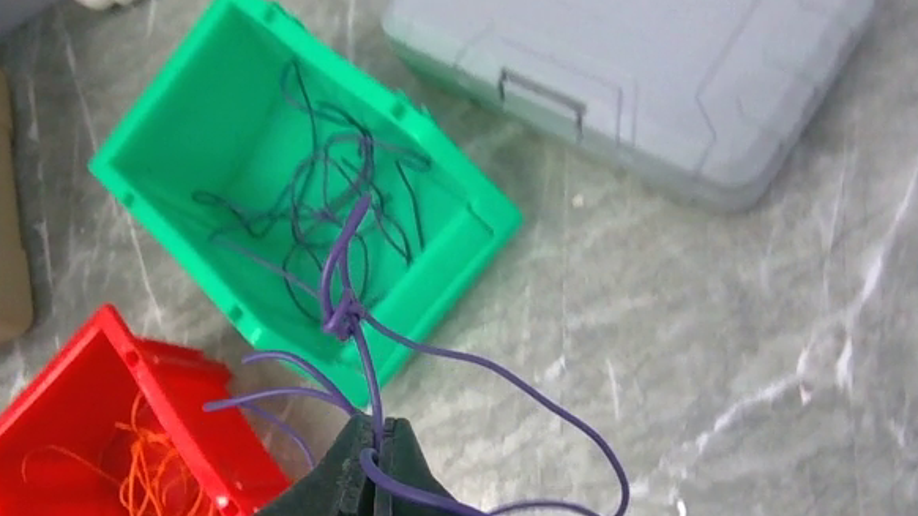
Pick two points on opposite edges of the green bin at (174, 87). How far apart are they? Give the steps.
Actual size ~ 18.5 cm
Edges: (152, 83), (446, 311)
Apparent size = sqrt((446 - 152)**2 + (311 - 83)**2) = 372 px
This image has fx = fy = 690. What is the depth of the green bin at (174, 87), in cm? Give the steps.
Distance = focal length * actual size / apparent size = 690 * 18.5 / 372 = 34.3 cm
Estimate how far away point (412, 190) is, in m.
0.363
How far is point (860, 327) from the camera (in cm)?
28.9
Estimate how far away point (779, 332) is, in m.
0.299
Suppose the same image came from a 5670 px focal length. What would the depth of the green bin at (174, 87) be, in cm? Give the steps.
Distance = focal length * actual size / apparent size = 5670 * 18.5 / 372 = 282.0 cm
